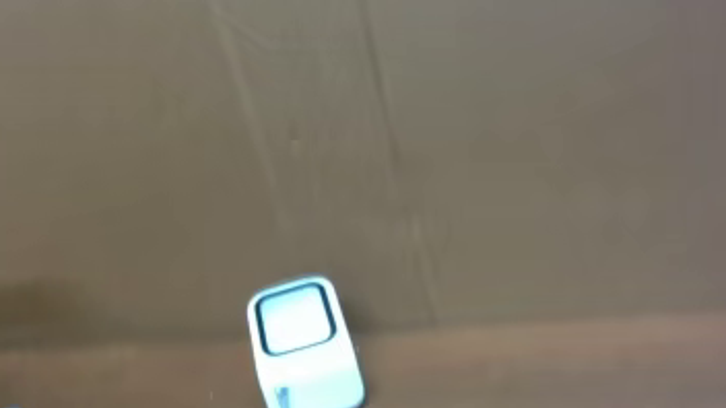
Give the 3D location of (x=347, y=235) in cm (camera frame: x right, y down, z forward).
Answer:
(-1.8, 3.4, 70.4)

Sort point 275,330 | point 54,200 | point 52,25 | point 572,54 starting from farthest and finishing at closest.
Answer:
point 54,200, point 52,25, point 275,330, point 572,54

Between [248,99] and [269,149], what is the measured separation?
0.054 m

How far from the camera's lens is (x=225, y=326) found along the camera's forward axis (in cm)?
79.6

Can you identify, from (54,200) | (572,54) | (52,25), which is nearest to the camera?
(572,54)

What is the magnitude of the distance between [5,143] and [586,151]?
0.653m

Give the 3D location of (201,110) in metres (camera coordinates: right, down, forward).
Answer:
(-0.170, -0.098, 0.690)

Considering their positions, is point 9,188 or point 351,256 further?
point 9,188

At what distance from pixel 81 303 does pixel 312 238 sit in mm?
362

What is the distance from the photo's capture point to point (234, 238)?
743 millimetres

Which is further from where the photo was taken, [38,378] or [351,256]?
[38,378]

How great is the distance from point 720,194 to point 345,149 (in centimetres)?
32.1

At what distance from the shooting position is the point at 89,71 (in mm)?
706

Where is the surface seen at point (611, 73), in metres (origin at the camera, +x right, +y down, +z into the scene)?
(0.197, -0.105, 0.583)

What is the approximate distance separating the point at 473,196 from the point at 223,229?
275 mm

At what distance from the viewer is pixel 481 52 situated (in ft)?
1.971

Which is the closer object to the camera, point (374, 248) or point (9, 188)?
point (374, 248)

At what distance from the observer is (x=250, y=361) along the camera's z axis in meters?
0.730

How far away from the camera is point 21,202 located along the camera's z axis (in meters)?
0.809

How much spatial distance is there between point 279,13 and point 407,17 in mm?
119

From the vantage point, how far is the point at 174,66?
2.225 ft

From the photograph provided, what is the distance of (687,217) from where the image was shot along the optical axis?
613 mm

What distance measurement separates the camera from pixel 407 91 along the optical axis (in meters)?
0.630
